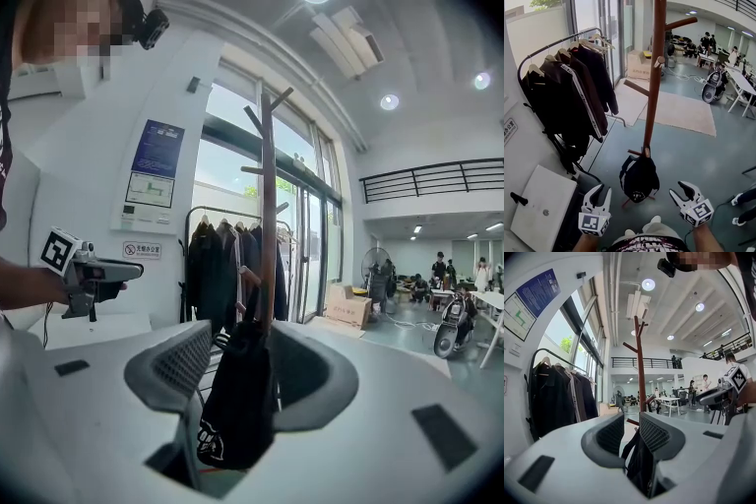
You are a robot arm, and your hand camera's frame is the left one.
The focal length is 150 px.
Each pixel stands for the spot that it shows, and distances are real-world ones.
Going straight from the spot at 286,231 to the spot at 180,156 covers 1.08 m.
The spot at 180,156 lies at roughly 0.88 m from the camera.
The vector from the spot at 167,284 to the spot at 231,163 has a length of 1.45 m.
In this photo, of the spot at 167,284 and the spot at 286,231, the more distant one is the spot at 286,231.
